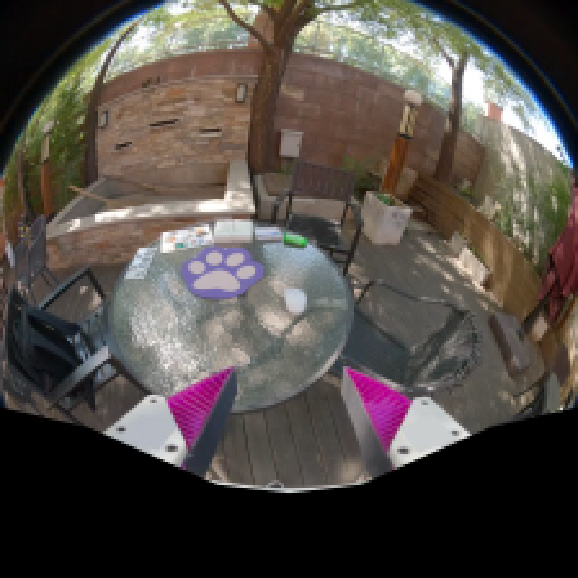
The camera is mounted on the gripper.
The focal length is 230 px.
**Question:** The spot at (383, 218) — depth? [meters]
**Answer:** 2.29 metres.

**Question:** From the camera, how far is the spot at (295, 300)? [meters]
**Answer:** Maybe 0.63 metres.

**Question:** Measure the spot at (383, 218) to the spot at (295, 300), straight line. [meters]
**Answer:** roughly 2.12 metres

**Question:** If I'm looking through this camera, how far away is the brick wall at (181, 117)? [meters]
**Answer:** Somewhere near 2.21 metres.

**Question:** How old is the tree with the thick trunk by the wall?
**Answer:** The photo can't tell me how old that tree is.

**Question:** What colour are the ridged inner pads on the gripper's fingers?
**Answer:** Bright pink or magenta

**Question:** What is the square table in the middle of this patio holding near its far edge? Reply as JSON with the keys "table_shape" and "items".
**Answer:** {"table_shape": "round, not square", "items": "some flat papers or booklets and a small green object"}

